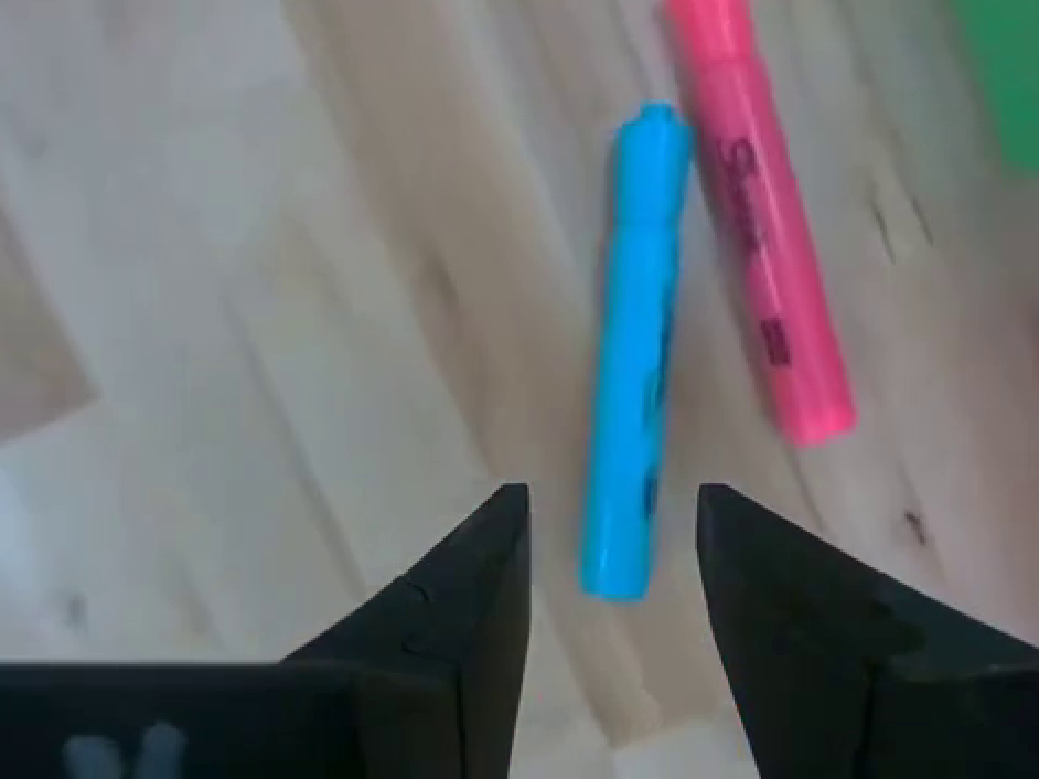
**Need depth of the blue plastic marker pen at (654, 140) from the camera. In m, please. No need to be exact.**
0.17 m

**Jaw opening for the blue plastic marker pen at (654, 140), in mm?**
16 mm

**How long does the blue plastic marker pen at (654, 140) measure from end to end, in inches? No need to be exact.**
5 in

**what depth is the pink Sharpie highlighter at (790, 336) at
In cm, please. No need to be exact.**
17 cm

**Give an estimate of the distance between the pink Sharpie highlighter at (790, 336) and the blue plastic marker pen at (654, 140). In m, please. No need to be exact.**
0.06 m

